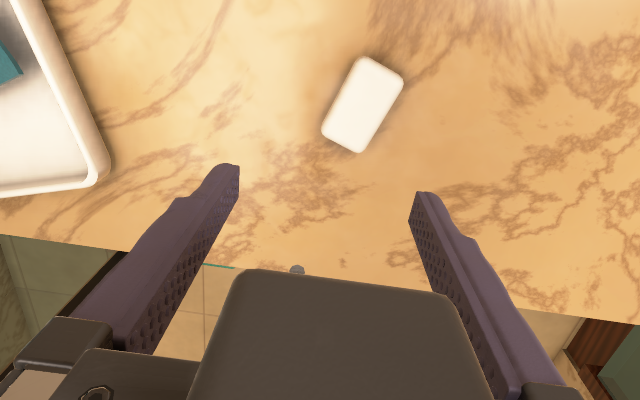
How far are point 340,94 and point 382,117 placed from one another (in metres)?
0.041

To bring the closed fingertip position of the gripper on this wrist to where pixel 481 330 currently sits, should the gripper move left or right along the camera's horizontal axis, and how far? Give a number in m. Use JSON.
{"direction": "right", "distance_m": 0.038}

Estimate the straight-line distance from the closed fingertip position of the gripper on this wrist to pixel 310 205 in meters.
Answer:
0.204

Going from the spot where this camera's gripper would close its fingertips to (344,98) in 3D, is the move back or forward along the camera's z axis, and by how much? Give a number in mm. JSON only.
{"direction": "forward", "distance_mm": 131}

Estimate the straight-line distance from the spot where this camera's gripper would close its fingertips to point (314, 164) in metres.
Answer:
0.185

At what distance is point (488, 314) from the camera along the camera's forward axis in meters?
0.095

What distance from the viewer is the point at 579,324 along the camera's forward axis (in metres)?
1.533

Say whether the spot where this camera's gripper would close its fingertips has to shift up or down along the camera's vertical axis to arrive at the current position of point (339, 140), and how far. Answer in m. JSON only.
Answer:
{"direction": "up", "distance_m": 0.049}

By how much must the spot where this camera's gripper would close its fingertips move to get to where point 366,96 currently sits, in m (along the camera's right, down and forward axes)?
(0.035, -0.083, 0.129)

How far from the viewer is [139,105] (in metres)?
0.334

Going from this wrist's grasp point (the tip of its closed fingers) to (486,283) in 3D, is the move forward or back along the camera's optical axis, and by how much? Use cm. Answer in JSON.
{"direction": "back", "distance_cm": 6.1}

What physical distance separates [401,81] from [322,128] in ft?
0.249

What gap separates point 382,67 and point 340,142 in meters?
0.070

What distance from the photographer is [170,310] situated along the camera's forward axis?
9.7cm

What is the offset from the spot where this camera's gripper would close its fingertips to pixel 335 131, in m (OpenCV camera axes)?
(0.011, -0.057, 0.144)

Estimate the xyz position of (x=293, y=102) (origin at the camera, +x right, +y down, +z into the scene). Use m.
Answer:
(-0.024, -0.088, 0.325)

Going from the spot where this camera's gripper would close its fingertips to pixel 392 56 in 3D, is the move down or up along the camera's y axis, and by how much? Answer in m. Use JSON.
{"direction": "up", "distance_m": 0.118}

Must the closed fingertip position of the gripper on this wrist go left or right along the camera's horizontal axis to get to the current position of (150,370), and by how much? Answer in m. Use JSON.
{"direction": "left", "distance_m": 0.030}

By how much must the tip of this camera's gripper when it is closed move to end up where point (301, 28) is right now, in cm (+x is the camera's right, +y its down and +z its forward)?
(-1.8, -13.8, 12.8)

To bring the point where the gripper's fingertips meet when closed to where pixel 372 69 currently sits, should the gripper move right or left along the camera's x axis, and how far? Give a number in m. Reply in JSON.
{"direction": "right", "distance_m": 0.039}
